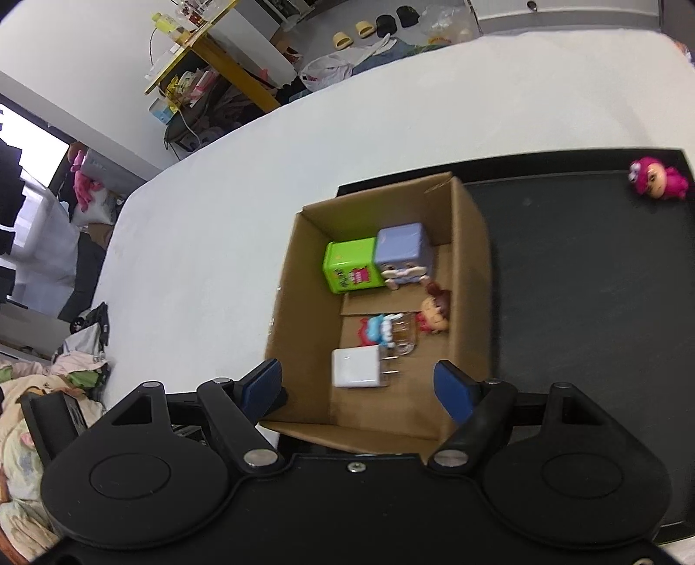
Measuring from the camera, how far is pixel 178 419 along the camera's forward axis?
7.9 centimetres

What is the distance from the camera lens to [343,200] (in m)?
0.27

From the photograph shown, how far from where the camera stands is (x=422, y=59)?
1.426 feet

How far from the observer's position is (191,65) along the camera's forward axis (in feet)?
3.82

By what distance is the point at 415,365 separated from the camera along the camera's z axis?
0.28 m

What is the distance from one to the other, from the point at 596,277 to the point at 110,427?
0.32 meters

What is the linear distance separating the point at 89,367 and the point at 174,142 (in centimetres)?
118.6

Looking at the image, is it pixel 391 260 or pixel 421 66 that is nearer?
pixel 391 260

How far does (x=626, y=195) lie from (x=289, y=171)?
0.47 meters

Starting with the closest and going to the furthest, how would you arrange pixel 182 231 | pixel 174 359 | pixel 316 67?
pixel 174 359 → pixel 182 231 → pixel 316 67

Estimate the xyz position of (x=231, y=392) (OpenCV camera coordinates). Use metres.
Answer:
(-0.041, 0.033, 0.096)

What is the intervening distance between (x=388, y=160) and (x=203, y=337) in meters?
0.39

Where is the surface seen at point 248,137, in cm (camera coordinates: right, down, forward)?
(-24.4, -33.8, 63.8)

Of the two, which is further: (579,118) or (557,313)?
(579,118)

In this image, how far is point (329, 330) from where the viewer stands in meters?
0.31

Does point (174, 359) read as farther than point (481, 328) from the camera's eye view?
Yes

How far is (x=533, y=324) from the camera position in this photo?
0.806ft

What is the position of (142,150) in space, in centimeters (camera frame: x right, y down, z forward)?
(-109.2, -70.6, 127.1)

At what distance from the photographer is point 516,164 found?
10.93 inches

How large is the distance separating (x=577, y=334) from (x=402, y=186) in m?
0.19

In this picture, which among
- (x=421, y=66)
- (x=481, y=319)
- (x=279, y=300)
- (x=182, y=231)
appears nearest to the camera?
(x=481, y=319)

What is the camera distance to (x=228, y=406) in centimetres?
7.7

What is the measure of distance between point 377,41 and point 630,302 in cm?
167.7
